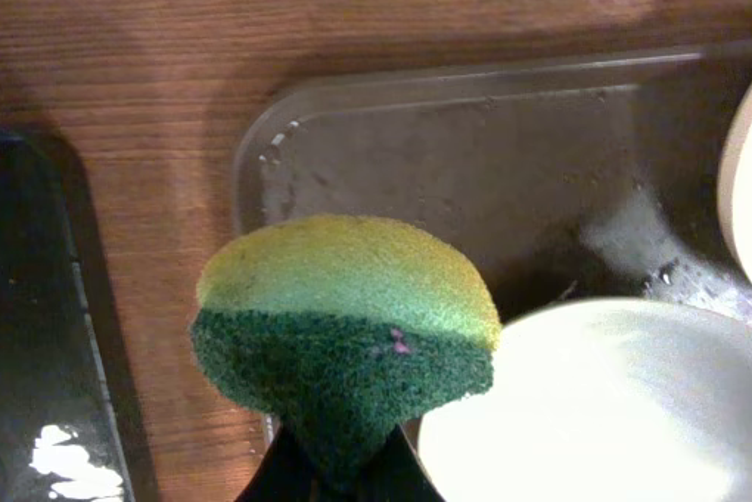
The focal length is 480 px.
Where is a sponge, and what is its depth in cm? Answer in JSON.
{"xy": [348, 325], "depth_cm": 7.3}
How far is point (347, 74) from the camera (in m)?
0.222
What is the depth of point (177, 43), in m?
0.214
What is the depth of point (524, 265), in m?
0.250
